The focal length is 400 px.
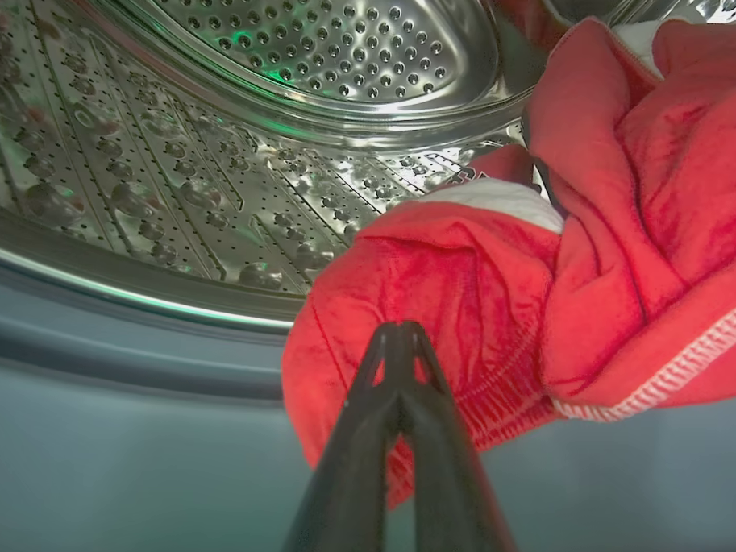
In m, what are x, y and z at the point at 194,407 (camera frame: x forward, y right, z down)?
(0.140, -0.059, 0.045)

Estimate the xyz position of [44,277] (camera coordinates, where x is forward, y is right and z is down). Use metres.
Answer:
(0.138, -0.110, 0.001)

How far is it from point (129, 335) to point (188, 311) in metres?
0.022

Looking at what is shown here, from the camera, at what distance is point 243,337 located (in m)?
0.162

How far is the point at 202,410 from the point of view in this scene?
5.51 inches

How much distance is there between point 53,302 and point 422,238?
124 millimetres

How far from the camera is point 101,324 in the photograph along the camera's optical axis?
14.0 centimetres

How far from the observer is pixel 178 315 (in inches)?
6.20

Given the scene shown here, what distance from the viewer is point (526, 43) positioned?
293mm

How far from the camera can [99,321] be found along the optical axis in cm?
14.0

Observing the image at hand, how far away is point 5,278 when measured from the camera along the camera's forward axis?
129 mm

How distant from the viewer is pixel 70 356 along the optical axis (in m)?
0.127

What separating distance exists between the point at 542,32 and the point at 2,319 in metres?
0.351

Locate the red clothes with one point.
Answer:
(608, 229)
